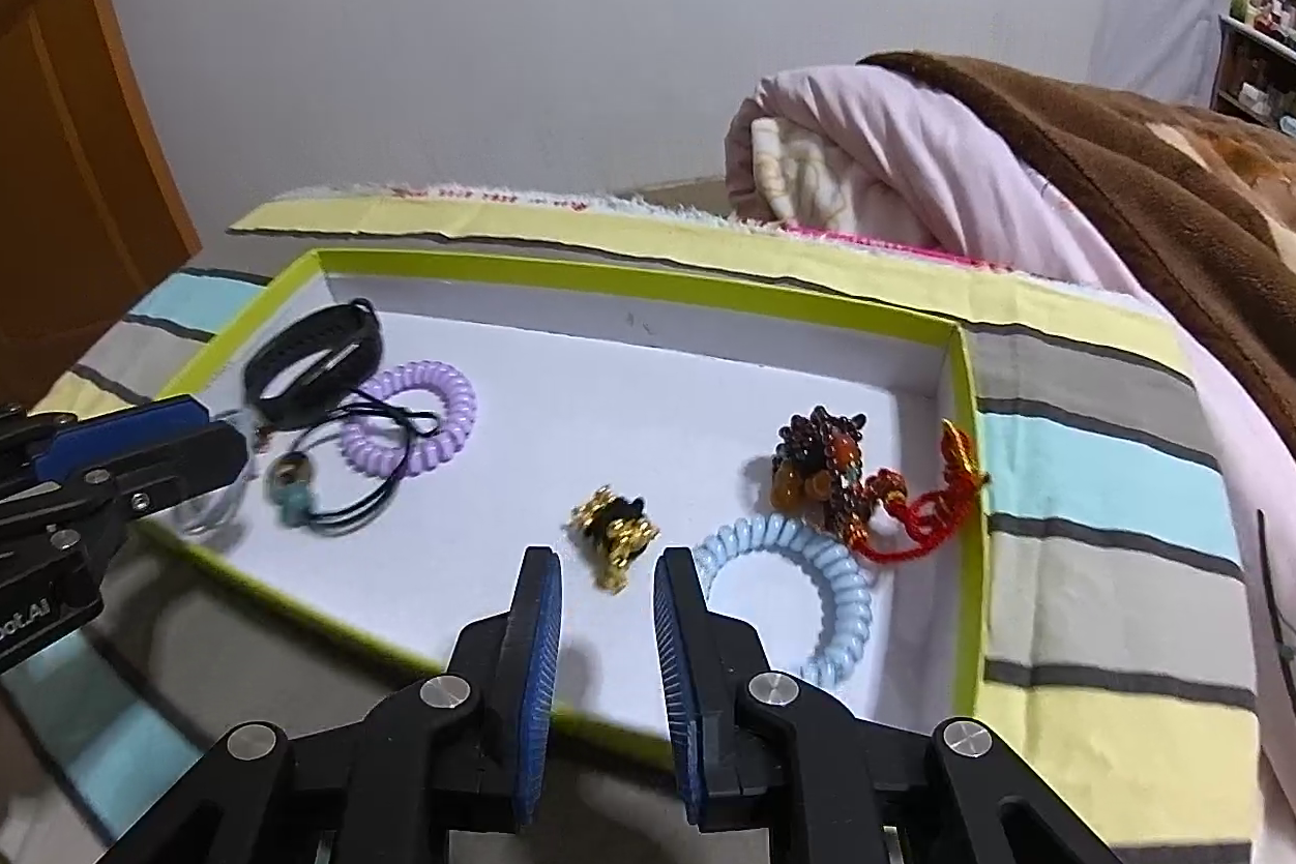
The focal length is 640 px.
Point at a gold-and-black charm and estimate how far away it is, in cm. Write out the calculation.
Position in the image: (615, 528)
Endpoints: (593, 492), (631, 565)
Apparent size = sqrt((631 - 593)**2 + (565 - 492)**2) = 82 px
Real size ~ 2.4 cm
Depth = focal length * real size / apparent size = 640 * 2.4 / 82 = 18.7 cm
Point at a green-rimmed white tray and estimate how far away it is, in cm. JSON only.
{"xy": [639, 279], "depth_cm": 23.0}
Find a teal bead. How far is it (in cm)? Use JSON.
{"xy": [292, 509], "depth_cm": 19.5}
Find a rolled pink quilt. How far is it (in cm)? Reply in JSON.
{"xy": [897, 171], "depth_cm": 42.1}
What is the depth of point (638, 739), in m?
0.126
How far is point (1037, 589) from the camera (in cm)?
15.1
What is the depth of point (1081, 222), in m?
0.323
